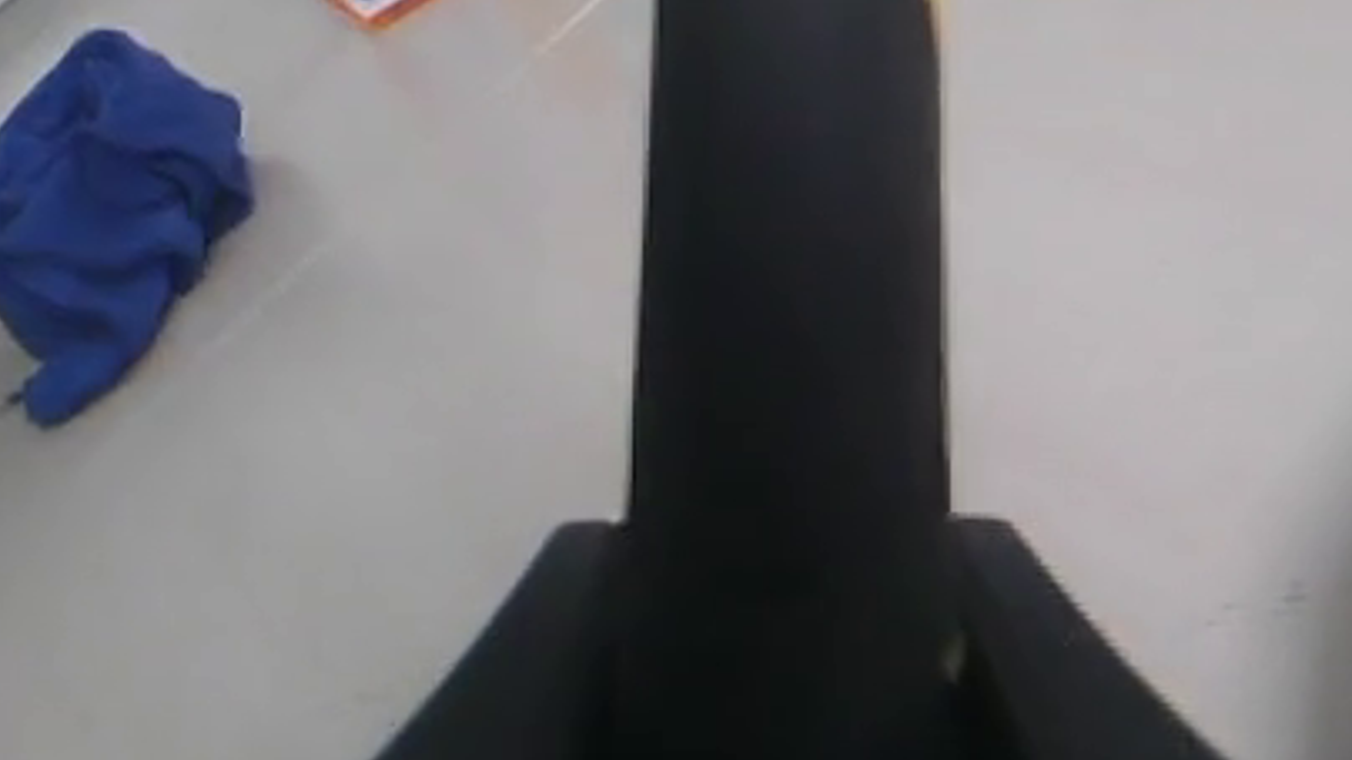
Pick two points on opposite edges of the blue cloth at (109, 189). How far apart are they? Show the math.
True size ≈ 13.8 cm
Edges: (9, 325), (190, 81)
Size in the image = √((190 − 9)² + (325 − 81)²) = 304 px
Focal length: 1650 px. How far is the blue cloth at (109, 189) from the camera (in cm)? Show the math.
Distance = focal length × true size / size in the image = 1650 × 13.8 / 304 = 74.9 cm
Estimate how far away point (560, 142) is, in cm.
61.1
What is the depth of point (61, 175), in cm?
72.3
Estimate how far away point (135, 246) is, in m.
0.71
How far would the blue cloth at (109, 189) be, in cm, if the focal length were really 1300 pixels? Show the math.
Distance = focal length × true size / size in the image = 1300 × 13.8 / 304 = 59.0 cm
